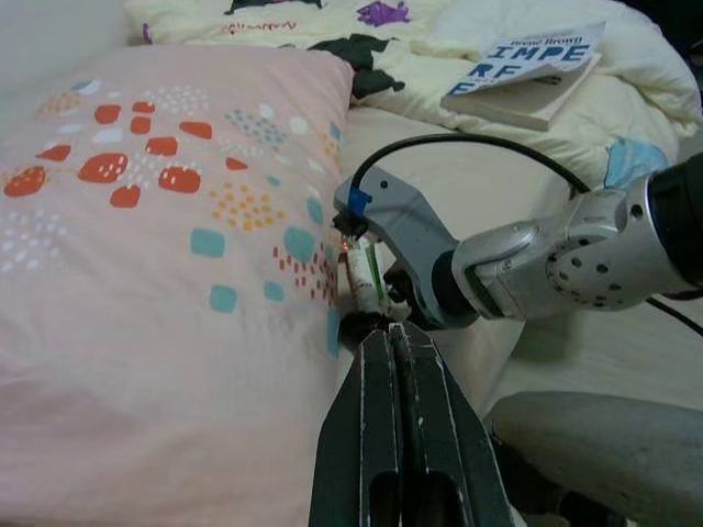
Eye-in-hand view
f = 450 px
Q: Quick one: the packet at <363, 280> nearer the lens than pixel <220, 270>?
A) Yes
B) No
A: B) No
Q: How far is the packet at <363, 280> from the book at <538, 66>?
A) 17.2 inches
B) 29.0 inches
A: A) 17.2 inches
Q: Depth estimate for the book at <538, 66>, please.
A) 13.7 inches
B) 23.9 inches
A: B) 23.9 inches
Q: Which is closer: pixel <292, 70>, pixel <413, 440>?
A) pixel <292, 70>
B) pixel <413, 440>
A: B) pixel <413, 440>
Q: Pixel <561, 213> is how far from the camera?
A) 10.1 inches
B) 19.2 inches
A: A) 10.1 inches
